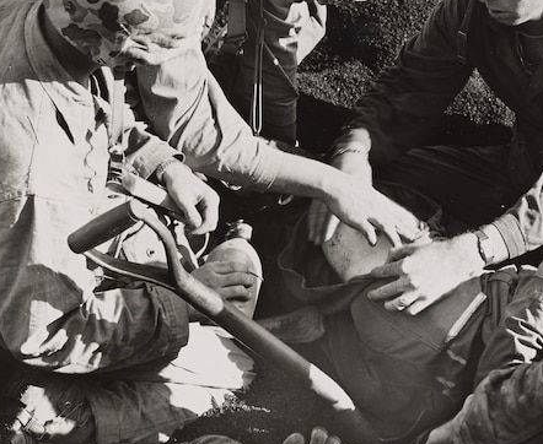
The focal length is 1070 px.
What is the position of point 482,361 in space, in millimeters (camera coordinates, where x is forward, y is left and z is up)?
(3136, -620, -411)

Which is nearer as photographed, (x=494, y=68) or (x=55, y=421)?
(x=55, y=421)

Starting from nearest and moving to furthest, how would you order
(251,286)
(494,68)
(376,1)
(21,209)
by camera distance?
(21,209) < (251,286) < (494,68) < (376,1)

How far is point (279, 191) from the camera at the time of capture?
13.3ft

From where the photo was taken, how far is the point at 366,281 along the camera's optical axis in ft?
12.5

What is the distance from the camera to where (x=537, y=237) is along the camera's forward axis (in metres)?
3.90

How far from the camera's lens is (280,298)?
4183 mm

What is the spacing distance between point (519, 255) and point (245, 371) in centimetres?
109

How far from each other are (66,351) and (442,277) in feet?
4.18

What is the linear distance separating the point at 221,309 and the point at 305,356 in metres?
0.79

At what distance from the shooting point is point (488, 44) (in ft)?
14.3

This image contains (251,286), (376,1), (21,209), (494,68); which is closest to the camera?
(21,209)

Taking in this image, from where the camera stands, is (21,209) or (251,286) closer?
(21,209)

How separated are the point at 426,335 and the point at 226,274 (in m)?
0.71

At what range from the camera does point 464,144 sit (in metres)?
5.20

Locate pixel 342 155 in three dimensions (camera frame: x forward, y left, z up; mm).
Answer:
(4338, -286, 271)

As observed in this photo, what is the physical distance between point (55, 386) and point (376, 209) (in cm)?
128

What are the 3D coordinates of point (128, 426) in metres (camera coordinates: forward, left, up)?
(3.64, 0.48, -0.68)

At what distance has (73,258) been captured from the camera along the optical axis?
3.16 metres

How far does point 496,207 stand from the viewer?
4.53m

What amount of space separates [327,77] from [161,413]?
94.0 inches

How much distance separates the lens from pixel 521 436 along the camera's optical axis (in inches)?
102

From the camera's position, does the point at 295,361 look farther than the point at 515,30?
No
